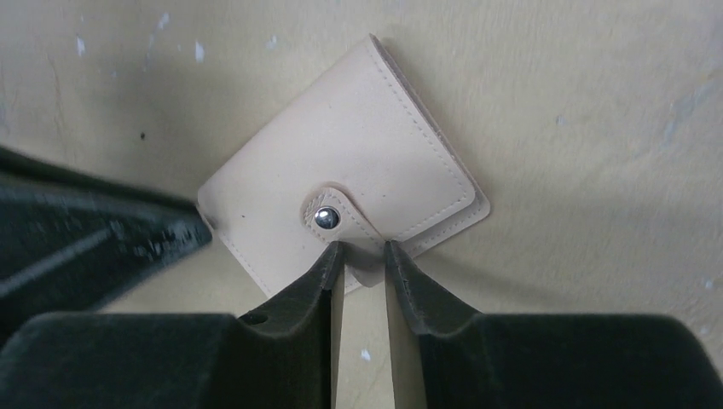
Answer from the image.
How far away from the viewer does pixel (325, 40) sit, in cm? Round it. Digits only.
15
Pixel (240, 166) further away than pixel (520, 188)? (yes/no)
Yes
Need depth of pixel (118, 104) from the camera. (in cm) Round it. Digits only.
19
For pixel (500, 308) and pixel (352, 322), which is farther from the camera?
pixel (352, 322)
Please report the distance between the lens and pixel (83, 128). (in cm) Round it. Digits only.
20
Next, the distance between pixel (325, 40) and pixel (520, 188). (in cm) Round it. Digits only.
10
